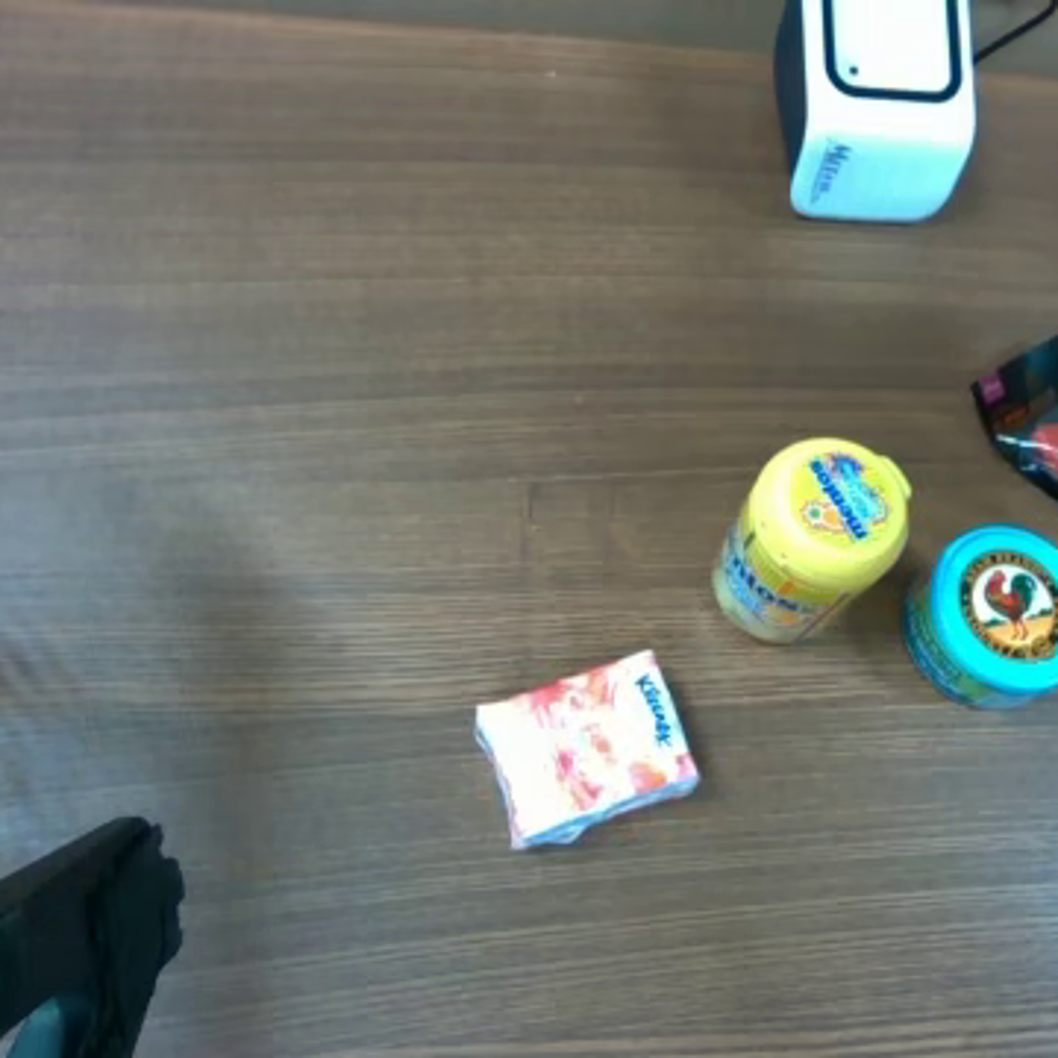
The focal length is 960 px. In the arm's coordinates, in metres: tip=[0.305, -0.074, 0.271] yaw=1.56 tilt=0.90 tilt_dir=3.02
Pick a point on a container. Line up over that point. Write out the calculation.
Container: at (821, 527)
Where the gripper would land: (535, 939)
Gap right in the picture ≈ 0.088 m
Gap up in the picture ≈ 0.131 m
Picture right, in the arm's axes = (cos(yaw), sin(yaw)) = (cos(1.56), sin(1.56)) = (0.011, 1.000)
Picture up, in the arm's axes = (-sin(yaw), cos(yaw)) = (-1.000, 0.011)
Move = gap right × picture right + gap up × picture up = 0.088 × (0.011, 1.000) + 0.131 × (-1.000, 0.011) = (-0.130, 0.089) m
Goal = tip + move = (0.305, -0.074) + (-0.130, 0.089) = (0.175, 0.015) m
Distance to move = √((-0.130)² + 0.089²) = 0.158 m
Lined up already (within 0.02 m)? 0.158 ≥ 0.02, so no
